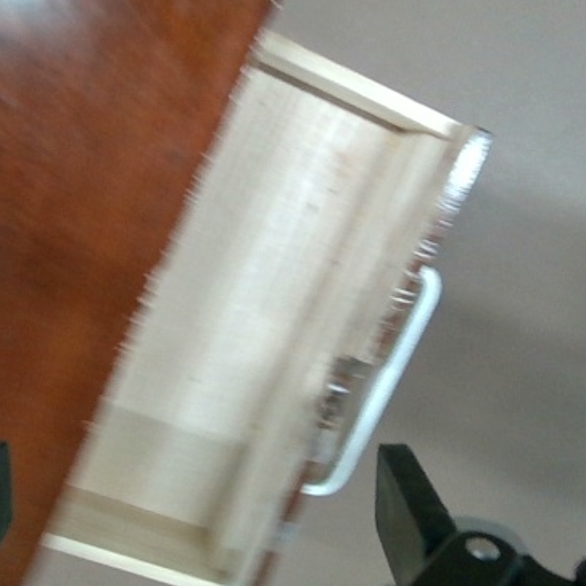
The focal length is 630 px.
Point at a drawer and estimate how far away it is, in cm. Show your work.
Pixel: (332, 185)
Endpoints: (148, 577), (378, 85)
Span in pixels = √((378 - 148)² + (577 - 85)²) = 543 px
Physical span ≈ 33.1 cm
Distance = focal length · physical span / span in pixels = 630 · 33.1 / 543 = 38.4 cm
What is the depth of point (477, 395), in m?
0.56
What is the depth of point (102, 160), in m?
0.29
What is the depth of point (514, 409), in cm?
56.3
